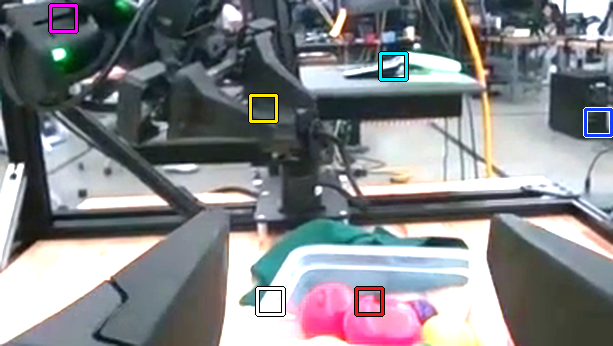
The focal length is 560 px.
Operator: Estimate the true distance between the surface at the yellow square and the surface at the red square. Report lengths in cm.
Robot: 19.5 centimetres
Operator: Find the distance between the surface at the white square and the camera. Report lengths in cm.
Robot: 42.7 centimetres
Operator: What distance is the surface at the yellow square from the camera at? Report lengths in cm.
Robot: 51.7 centimetres
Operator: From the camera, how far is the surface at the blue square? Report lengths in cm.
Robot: 441.1 centimetres
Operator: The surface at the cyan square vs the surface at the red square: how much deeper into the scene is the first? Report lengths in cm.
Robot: 70.4 centimetres
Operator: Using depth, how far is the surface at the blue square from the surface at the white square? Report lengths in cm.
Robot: 462.6 centimetres
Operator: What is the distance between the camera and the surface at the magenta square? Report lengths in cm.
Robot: 43.0 centimetres
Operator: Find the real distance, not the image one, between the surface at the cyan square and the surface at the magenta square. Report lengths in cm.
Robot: 80.6 centimetres
